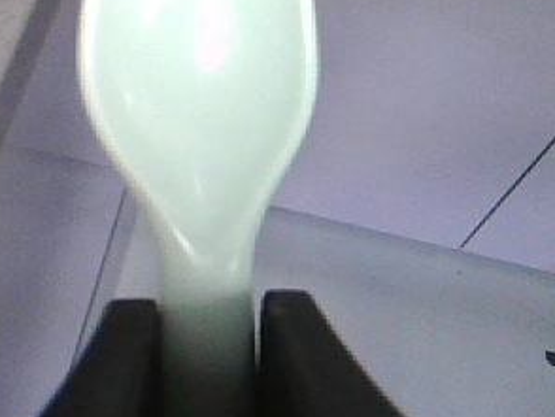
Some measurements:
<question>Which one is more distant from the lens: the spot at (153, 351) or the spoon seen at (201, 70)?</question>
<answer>The spoon seen at (201, 70) is farther.</answer>
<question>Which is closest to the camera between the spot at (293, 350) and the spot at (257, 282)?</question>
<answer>It looks like the spot at (293, 350) is nearer.</answer>
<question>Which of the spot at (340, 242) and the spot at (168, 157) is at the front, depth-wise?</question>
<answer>Going with the spot at (168, 157).</answer>
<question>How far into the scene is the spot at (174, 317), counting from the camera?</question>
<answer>About 11.8 cm from the camera.</answer>
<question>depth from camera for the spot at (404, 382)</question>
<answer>It's about 115.6 cm away.</answer>
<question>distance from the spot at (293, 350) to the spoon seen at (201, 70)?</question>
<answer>roughly 5.0 cm</answer>
